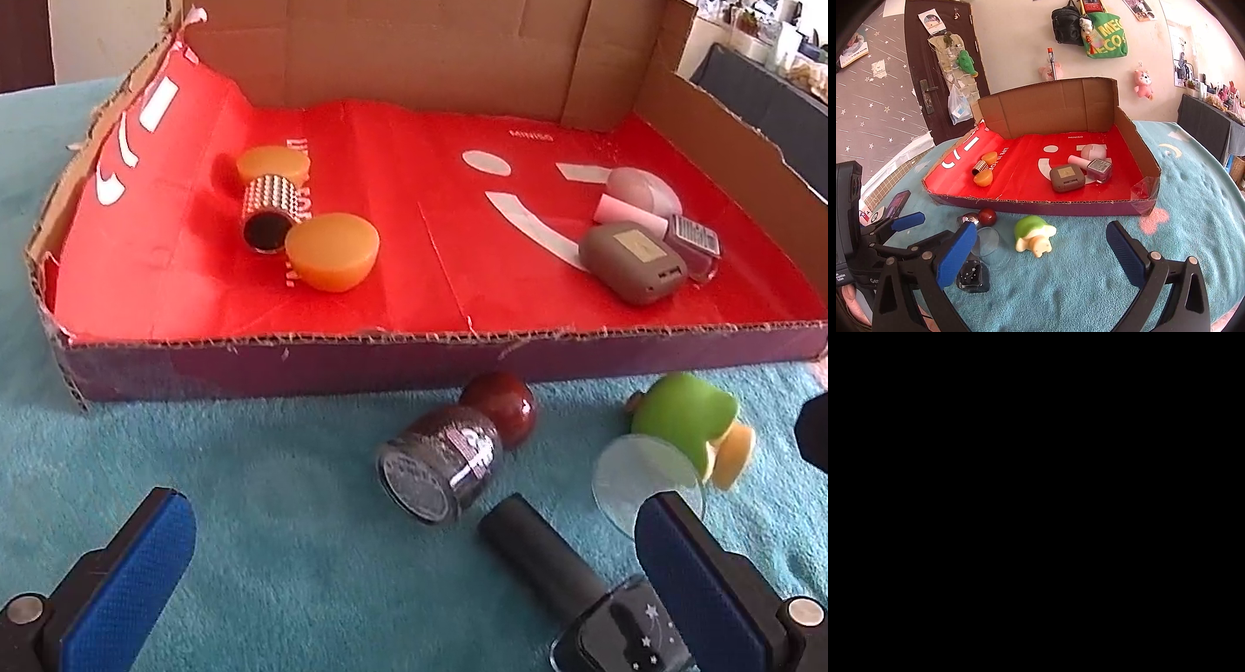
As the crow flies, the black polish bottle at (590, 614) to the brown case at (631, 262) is 7 inches.
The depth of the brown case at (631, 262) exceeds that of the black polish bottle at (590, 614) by 4 inches.
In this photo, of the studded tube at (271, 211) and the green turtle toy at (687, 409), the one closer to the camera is the green turtle toy.
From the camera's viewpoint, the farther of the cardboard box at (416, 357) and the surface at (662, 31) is the surface at (662, 31).
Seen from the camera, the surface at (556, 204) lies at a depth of 12 inches.
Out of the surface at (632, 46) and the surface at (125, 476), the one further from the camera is the surface at (632, 46).
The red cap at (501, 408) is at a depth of 7 inches.
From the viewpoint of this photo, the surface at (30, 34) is 36 inches away.
